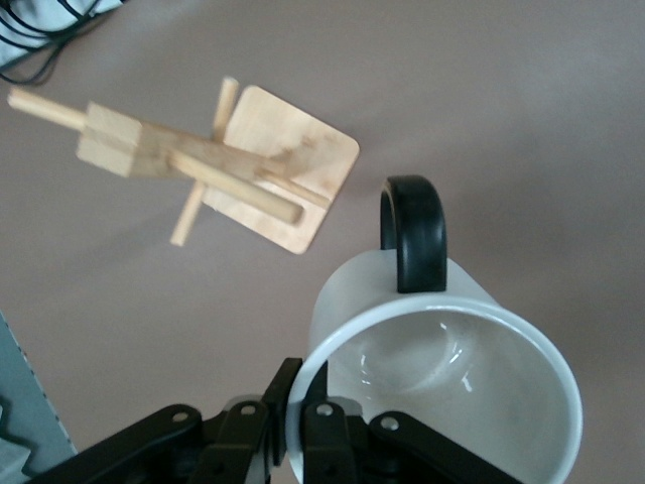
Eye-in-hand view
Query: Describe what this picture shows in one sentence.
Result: A black gripper is holding a white mug with a black handle above a plain surface, with a wooden peg rack standing nearby.
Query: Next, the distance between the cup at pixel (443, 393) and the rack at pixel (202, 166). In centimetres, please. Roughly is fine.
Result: approximately 17 centimetres
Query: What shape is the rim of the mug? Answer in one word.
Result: Round
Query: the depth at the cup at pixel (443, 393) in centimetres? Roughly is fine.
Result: approximately 20 centimetres
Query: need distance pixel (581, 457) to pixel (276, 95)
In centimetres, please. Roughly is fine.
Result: approximately 62 centimetres
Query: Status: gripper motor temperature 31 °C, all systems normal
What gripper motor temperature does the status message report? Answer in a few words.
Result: 31 °C
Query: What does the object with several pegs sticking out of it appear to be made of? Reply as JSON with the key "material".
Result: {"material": "wood"}
